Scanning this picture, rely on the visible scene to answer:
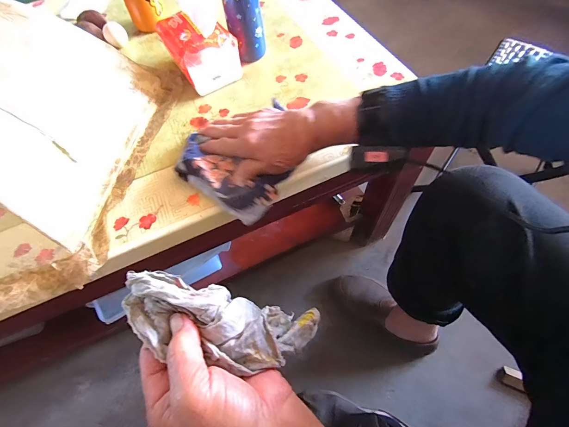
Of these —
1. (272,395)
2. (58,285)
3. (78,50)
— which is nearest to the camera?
(272,395)

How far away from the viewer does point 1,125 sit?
0.341 m

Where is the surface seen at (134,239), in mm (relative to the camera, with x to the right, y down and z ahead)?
(-202, 35, 393)

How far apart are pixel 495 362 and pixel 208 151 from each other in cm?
83.9

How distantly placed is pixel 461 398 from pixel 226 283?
637mm

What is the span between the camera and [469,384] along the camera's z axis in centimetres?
71.4

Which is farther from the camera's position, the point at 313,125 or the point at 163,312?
the point at 313,125

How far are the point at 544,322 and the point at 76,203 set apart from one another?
0.636 metres

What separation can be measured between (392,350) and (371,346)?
0.053 meters

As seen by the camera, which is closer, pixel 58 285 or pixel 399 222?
pixel 58 285

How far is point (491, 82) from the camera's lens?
306 mm

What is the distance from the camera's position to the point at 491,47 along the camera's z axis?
1.455 metres

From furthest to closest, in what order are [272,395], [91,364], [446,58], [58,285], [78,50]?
[446,58], [91,364], [78,50], [58,285], [272,395]

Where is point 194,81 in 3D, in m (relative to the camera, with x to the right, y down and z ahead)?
(-0.153, -0.225, 0.500)

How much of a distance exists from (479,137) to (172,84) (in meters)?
0.491

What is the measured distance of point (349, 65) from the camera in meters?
0.540

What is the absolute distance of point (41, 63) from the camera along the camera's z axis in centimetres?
39.1

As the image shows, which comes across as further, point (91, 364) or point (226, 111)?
point (91, 364)

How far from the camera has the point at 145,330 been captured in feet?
0.762

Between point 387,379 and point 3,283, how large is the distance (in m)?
0.773

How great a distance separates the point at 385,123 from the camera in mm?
358

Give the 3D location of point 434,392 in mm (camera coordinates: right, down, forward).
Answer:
(363, 435, 709)

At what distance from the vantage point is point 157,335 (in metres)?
0.233
